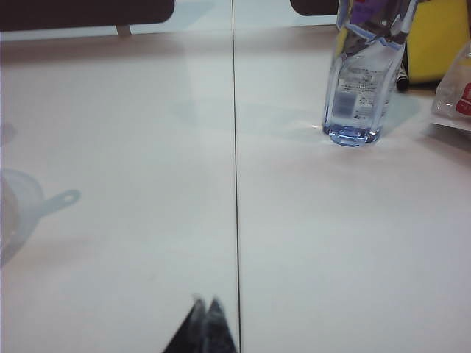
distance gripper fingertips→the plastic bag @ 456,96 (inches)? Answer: around 13.7 inches
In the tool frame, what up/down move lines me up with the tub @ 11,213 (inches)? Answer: down 3.8 inches
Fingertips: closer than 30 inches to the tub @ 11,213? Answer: yes
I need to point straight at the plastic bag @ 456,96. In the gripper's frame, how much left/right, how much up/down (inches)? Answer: right 8.7 inches, down 1.0 inches
